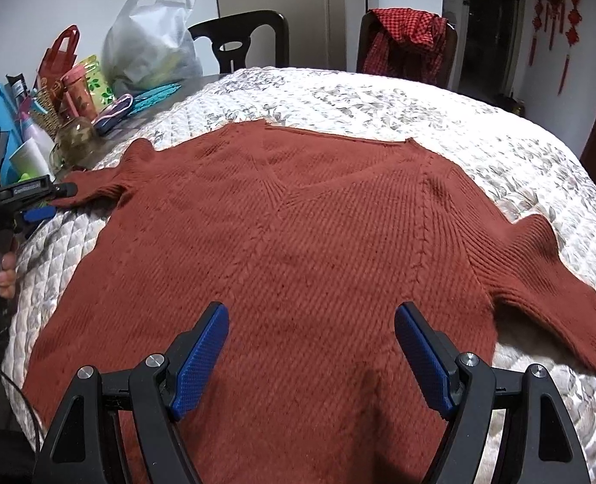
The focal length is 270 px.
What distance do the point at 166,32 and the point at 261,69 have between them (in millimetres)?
354

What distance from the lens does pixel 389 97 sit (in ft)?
1.273

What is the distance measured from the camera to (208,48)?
28.33 inches

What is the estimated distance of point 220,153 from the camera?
0.915 feet

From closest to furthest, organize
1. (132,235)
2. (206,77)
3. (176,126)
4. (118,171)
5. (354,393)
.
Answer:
(354,393), (132,235), (118,171), (176,126), (206,77)

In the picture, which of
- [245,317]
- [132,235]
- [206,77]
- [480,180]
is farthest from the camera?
[206,77]

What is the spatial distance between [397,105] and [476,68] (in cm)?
336.8

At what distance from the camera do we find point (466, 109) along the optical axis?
36.9 centimetres

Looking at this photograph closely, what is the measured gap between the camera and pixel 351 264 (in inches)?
6.76

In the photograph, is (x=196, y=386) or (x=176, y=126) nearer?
(x=196, y=386)

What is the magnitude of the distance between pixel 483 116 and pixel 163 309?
1.778 feet

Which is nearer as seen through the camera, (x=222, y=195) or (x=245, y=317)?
(x=245, y=317)

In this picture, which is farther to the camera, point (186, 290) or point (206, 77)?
point (206, 77)

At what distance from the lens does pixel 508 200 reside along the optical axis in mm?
210

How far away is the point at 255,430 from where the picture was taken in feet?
0.359

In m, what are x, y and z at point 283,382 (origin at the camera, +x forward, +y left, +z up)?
(0.126, 0.008, -0.074)

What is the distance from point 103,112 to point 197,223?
54.6 centimetres

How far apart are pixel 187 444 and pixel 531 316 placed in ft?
0.712

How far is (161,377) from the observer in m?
0.067

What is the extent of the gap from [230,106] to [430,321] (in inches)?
16.88

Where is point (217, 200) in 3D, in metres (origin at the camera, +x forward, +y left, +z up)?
(0.224, 0.071, 0.036)

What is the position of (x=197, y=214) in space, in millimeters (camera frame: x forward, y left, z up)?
(216, 87, 23)

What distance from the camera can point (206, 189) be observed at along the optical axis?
0.775 feet
